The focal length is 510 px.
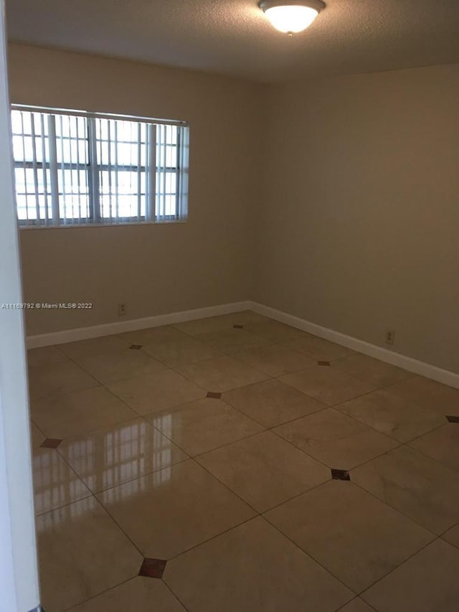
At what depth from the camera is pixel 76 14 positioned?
113 inches

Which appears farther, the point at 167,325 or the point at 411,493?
the point at 167,325

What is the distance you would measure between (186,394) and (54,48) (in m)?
2.75

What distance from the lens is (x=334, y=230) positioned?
4707 millimetres

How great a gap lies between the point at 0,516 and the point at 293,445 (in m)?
2.47

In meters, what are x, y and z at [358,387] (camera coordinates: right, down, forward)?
(0.99, 0.62, 3.92)

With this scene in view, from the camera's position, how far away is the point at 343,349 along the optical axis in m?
4.69

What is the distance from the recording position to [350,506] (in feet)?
8.38

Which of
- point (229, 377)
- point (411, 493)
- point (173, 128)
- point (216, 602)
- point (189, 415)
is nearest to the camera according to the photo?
point (216, 602)

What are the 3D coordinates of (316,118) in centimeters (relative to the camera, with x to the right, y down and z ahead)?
(80, -173, 470)

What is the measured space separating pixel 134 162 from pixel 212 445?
106 inches

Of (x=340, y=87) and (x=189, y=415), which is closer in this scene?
(x=189, y=415)

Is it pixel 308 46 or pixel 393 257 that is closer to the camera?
pixel 308 46

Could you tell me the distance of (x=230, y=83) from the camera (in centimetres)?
496

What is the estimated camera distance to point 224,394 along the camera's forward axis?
370 centimetres

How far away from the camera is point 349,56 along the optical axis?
3.61 meters

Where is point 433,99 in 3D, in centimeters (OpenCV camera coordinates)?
(152, -153, 380)

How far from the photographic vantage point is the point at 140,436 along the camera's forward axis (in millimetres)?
3105

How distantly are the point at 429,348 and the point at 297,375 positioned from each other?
3.56 feet

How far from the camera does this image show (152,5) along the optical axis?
2629 mm

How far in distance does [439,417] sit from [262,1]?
109 inches

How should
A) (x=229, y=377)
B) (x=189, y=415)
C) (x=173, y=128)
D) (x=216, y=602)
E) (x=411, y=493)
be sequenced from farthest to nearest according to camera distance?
(x=173, y=128) > (x=229, y=377) > (x=189, y=415) > (x=411, y=493) > (x=216, y=602)

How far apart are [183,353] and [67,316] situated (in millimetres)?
1081
